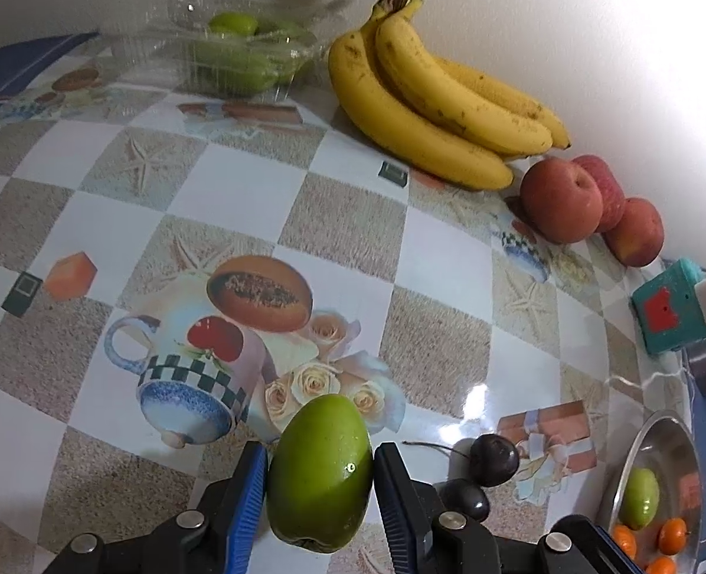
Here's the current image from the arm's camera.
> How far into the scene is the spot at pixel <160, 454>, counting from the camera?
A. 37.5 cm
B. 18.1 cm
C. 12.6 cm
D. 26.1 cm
C
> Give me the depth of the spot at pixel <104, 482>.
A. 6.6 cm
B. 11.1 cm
B
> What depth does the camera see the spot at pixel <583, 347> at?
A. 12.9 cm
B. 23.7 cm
B
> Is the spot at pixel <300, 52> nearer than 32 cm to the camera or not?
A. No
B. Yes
B
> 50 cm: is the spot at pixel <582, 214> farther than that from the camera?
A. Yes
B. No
B
